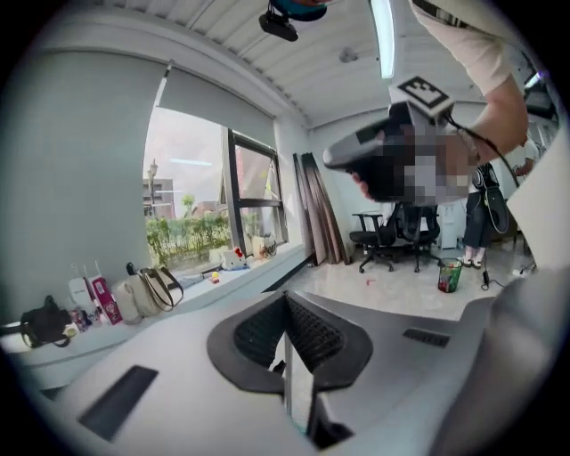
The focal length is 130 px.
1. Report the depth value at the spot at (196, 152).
3.7 feet
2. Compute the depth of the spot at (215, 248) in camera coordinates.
4.3 feet
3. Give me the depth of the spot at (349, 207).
8.3 feet
